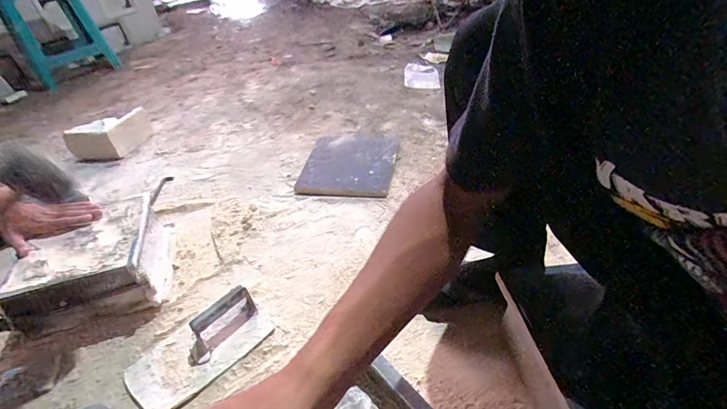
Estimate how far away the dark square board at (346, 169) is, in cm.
104.9
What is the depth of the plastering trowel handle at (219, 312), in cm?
66.1
